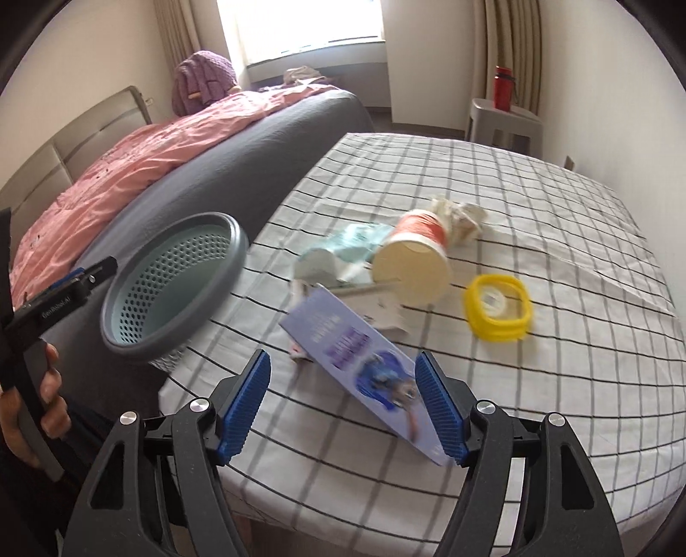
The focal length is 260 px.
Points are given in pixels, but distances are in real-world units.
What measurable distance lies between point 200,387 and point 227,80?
2039 mm

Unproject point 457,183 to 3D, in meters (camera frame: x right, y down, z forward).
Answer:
(0.185, -0.169, 0.377)

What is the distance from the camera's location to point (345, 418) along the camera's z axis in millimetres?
185

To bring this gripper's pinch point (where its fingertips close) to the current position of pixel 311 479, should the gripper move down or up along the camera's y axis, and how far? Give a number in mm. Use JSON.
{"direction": "down", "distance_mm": 104}

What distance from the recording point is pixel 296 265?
268mm

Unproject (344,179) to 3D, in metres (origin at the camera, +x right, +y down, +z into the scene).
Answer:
(0.003, -0.176, 0.407)

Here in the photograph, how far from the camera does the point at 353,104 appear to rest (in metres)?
0.94

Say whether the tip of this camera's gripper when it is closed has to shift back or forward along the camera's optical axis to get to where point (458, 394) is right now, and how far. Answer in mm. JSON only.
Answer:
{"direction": "back", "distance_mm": 48}

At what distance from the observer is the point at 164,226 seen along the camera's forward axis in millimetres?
431

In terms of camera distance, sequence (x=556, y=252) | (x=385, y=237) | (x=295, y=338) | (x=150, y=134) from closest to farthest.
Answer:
(x=295, y=338)
(x=385, y=237)
(x=556, y=252)
(x=150, y=134)

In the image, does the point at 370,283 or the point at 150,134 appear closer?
the point at 370,283

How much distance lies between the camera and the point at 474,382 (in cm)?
18.7

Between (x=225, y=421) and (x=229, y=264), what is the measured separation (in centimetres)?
24.1

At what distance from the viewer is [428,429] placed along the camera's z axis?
14.1cm

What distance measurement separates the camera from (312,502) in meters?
0.14

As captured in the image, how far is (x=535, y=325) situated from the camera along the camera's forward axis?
0.676ft

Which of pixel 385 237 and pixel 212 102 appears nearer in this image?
pixel 385 237

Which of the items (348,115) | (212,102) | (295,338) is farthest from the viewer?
(212,102)

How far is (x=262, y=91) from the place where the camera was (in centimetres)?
182.8

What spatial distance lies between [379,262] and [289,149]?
636 millimetres

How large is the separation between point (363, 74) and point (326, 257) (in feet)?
7.58

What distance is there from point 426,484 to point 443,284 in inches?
6.36

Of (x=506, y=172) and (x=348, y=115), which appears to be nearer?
(x=506, y=172)

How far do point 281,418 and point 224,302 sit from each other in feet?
0.47

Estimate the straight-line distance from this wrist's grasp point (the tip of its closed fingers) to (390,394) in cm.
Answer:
4.9

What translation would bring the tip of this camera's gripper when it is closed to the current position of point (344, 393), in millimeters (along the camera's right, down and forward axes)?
(0, 49, 69)

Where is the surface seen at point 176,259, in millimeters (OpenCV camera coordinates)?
(-312, -52, 419)
